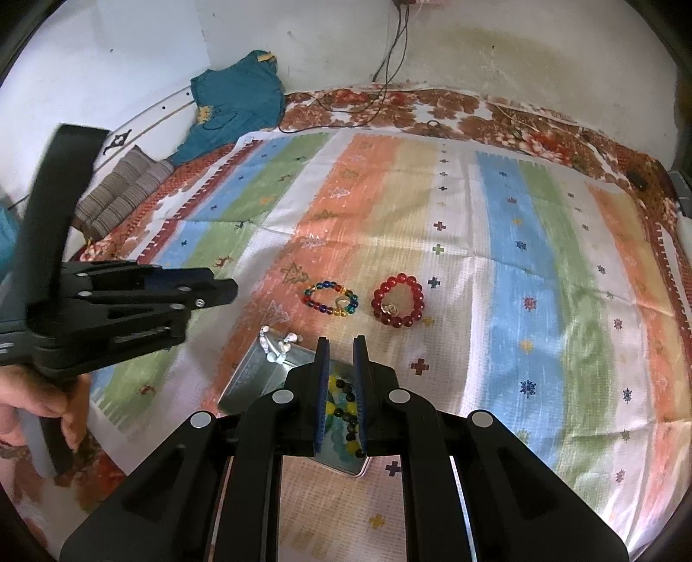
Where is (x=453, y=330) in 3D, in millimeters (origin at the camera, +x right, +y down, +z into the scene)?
(126, 55, 289)

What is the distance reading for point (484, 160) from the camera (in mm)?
519

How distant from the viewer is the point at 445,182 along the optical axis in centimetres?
46.8

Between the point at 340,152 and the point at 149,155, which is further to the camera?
the point at 149,155

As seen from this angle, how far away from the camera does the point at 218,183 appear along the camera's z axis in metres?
0.59

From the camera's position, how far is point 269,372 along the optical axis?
0.27m

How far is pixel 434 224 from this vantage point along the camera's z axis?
0.40 m

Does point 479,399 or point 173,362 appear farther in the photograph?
point 173,362

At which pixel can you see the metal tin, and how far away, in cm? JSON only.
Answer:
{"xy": [246, 380], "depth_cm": 23.7}

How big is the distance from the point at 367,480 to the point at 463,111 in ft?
3.03

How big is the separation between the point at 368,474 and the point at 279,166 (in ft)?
2.03

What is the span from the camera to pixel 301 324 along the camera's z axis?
327mm

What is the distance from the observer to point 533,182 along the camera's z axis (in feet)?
1.51

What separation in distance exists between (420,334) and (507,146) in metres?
0.63

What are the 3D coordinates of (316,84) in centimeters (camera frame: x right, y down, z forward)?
(-11.8, -80.7, 85.8)

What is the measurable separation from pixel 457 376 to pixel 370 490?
147 mm

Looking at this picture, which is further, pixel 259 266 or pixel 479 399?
pixel 259 266

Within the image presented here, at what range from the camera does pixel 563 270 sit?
0.32 m

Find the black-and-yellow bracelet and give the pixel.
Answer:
(350, 409)
